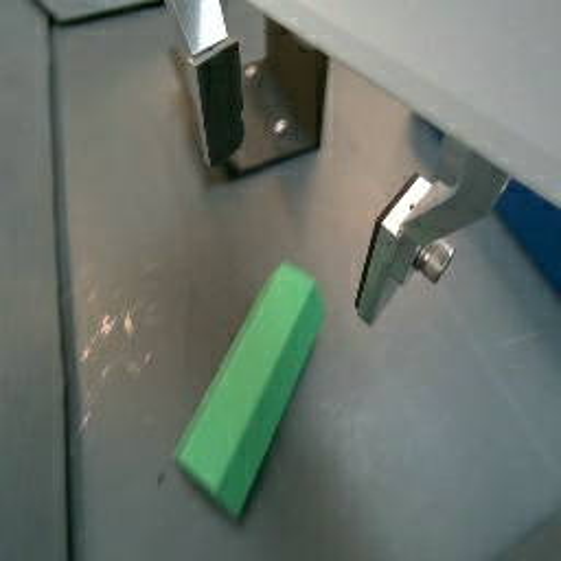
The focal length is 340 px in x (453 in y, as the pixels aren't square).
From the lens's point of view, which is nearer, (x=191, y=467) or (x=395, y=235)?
(x=395, y=235)

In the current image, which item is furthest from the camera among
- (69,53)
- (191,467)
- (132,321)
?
(69,53)

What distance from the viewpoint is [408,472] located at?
18.8 cm

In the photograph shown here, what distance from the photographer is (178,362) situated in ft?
0.71

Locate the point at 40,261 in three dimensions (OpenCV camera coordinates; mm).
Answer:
(-161, -10, 233)

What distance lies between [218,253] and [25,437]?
14.2cm

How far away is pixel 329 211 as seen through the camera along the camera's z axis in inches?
10.91

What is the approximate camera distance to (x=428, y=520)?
177 mm

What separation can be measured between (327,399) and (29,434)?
163 mm

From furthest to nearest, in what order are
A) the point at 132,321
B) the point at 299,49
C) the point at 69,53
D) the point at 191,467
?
the point at 69,53 → the point at 299,49 → the point at 132,321 → the point at 191,467

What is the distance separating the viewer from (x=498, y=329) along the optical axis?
228 mm

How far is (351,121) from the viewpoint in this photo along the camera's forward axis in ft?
1.08

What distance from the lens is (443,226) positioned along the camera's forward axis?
9.8 cm

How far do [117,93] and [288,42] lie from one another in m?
0.18

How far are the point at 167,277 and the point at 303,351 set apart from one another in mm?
112

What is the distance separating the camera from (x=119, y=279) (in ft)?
0.81

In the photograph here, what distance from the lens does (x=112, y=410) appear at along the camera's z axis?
0.669 ft

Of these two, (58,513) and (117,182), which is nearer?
(58,513)

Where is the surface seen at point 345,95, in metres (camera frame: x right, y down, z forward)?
(0.073, -0.143, 0.350)

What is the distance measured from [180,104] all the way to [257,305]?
0.22 metres

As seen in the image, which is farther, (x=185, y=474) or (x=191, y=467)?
(x=185, y=474)

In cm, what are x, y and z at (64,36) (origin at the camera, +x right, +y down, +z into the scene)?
(-25.0, -21.9, 40.4)

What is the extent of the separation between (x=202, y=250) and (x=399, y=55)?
210 mm
